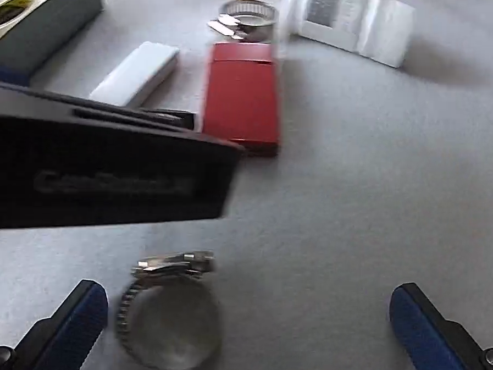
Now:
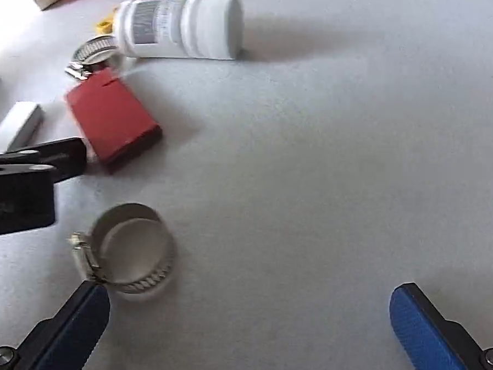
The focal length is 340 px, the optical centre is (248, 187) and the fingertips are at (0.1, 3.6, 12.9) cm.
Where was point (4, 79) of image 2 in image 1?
[114, 16]
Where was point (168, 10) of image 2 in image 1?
out of view
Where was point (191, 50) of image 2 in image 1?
[363, 47]
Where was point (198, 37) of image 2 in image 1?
[378, 37]
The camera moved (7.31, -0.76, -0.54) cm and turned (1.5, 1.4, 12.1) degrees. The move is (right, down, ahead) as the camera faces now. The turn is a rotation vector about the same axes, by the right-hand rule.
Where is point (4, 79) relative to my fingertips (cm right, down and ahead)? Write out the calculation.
Match in image 1: (114, 16)
Lens distortion: too large to triangulate
Depth ≈ 21.5 cm
Right of the camera ≈ -20.1 cm
Down from the camera ≈ -8.8 cm
Offset = (right, down, depth) - fingertips = (-20.1, -8.8, 21.5) - (0.1, 3.6, 12.9) = (-20.2, -12.4, 8.6) cm
Would the fingertips close on that exact spot? no
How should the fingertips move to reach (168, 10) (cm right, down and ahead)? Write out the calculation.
Match in image 1: out of view, so can't triangulate
Depth ≈ 16.3 cm
Right of the camera ≈ -4.4 cm
Down from the camera ≈ -9.6 cm
Offset = (right, down, depth) - fingertips = (-4.4, -9.6, 16.3) - (0.1, 3.6, 12.9) = (-4.5, -13.2, 3.4) cm
Would the fingertips close on that exact spot? no
